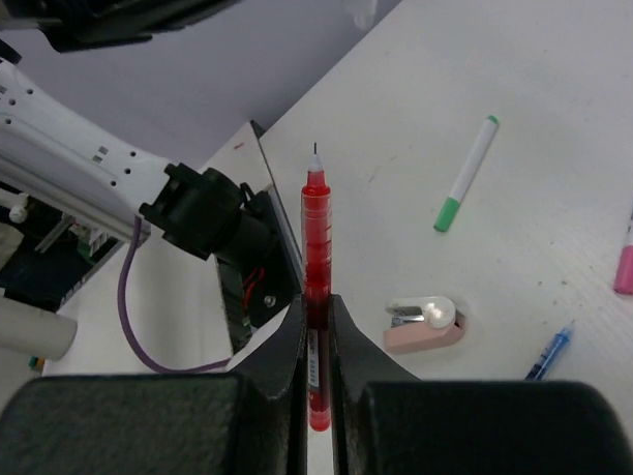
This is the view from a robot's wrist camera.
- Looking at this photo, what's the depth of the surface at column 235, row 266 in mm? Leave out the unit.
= 499
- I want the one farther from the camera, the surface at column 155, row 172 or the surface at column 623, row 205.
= surface at column 155, row 172
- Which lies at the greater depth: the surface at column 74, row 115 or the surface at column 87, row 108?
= surface at column 87, row 108
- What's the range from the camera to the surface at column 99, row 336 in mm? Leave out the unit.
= 694
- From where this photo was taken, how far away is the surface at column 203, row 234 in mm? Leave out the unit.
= 417
